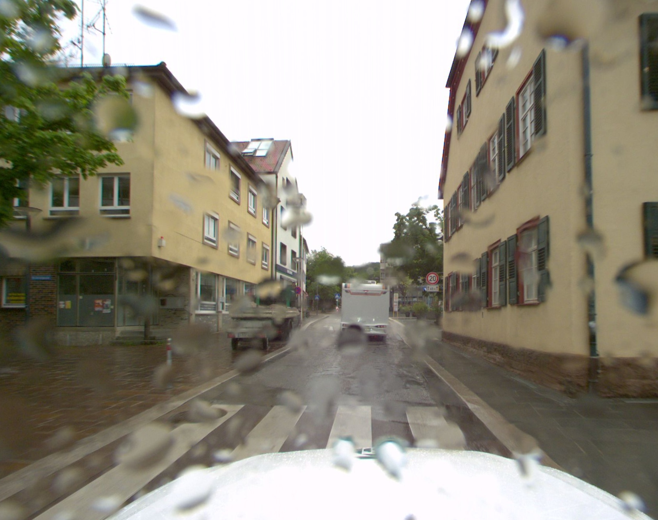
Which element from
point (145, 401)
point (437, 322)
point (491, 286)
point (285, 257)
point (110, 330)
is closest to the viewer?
point (145, 401)

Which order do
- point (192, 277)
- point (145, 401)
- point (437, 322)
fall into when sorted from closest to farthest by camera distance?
point (145, 401) < point (192, 277) < point (437, 322)

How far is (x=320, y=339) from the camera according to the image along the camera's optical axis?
17113 millimetres

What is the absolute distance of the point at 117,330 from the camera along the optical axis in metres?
15.6

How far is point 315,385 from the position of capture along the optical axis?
280 inches

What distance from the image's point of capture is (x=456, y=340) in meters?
13.8

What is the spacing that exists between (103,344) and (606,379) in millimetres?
16542

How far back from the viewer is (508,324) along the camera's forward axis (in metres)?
8.39

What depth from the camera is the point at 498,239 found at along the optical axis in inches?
368

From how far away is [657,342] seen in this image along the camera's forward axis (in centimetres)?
542

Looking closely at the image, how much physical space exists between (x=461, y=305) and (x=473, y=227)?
3370 millimetres

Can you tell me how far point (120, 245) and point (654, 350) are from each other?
658 inches

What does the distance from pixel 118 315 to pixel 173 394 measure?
33.5 feet

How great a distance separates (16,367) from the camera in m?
9.61

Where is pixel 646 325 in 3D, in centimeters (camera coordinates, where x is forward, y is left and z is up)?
(548, -507, -102)

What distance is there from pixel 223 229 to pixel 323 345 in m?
10.6

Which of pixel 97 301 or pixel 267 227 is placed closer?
pixel 97 301

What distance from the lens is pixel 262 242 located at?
29.0m

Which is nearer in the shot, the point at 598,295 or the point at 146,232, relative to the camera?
the point at 598,295

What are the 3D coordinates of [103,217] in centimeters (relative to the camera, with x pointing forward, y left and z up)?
(1587, 859, 149)

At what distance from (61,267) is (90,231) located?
198 cm

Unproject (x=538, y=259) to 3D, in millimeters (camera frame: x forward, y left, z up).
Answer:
(6896, -4007, 15)

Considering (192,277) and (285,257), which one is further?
(285,257)
